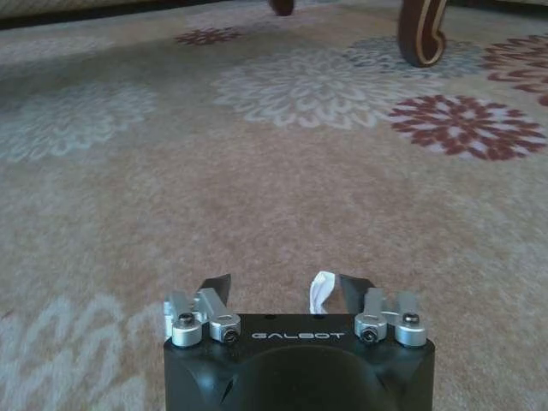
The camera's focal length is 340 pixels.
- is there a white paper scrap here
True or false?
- True
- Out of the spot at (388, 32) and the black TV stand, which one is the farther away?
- There isn't a black TV stand in this view.
